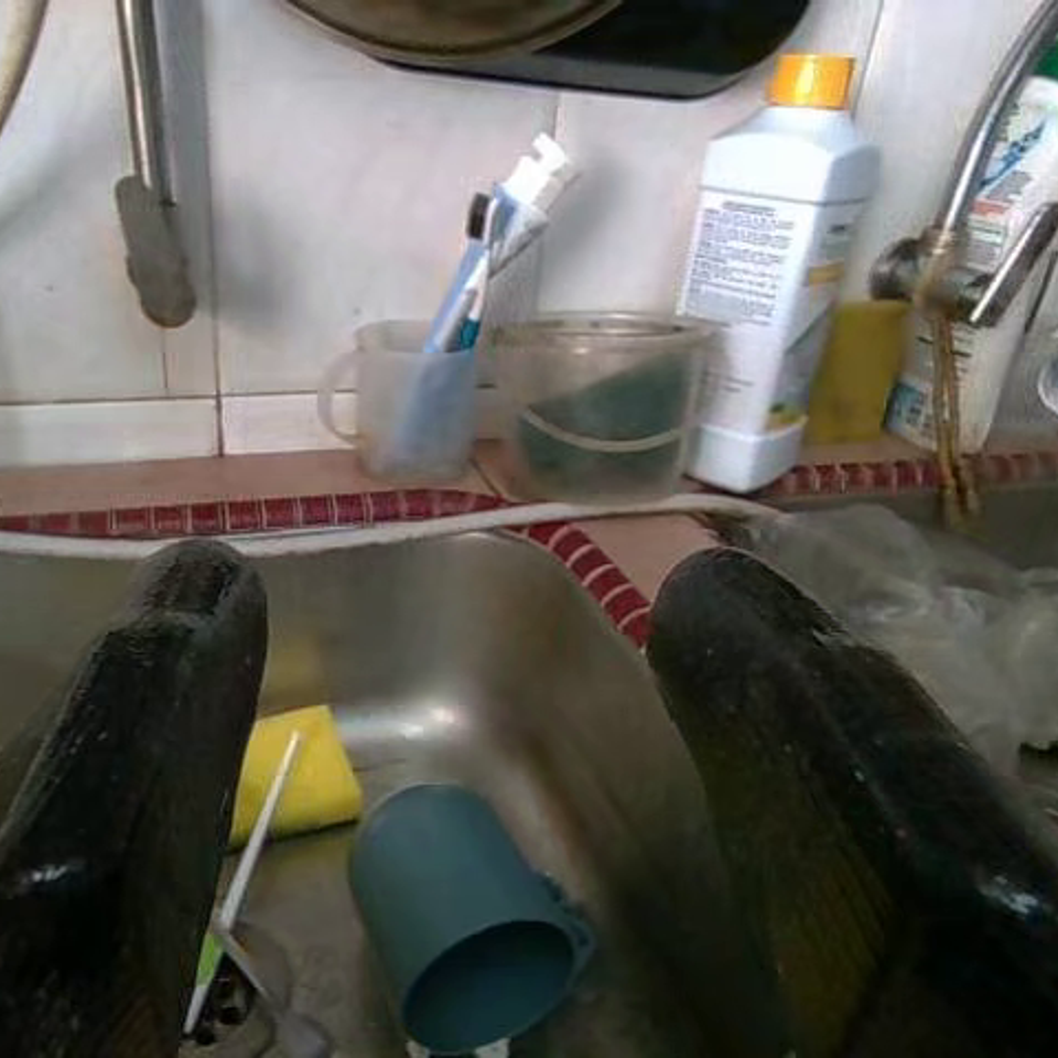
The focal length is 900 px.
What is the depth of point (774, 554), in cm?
50.9
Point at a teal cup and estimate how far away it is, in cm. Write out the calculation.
Position in the image: (461, 913)
Endpoints: (386, 975), (523, 857)
Size in pixels = sqrt((523 - 386)^2 + (975 - 857)^2) = 181 px
Actual size: about 7.6 cm
Distance from the camera = focal length * actual size / size in pixels = 900 * 7.6 / 181 = 37.8 cm
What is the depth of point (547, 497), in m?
0.480
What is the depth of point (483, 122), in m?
0.488
